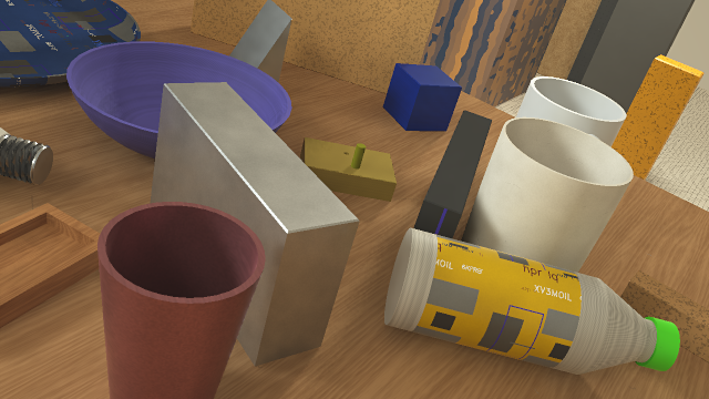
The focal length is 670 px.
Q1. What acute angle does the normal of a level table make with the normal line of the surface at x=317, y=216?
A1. 0 degrees

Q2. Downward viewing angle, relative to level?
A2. 30 degrees

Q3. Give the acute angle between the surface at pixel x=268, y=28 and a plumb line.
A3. 27 degrees

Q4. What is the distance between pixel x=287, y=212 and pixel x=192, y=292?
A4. 2 inches

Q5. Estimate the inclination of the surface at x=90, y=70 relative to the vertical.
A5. 29 degrees

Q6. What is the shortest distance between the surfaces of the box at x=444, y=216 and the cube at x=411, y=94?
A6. 3 inches

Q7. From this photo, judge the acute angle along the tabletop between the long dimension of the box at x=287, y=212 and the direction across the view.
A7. 56 degrees

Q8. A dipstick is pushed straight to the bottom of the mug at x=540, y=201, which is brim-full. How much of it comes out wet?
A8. 4 inches

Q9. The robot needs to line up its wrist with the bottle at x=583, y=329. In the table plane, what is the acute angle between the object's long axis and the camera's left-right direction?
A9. 5 degrees

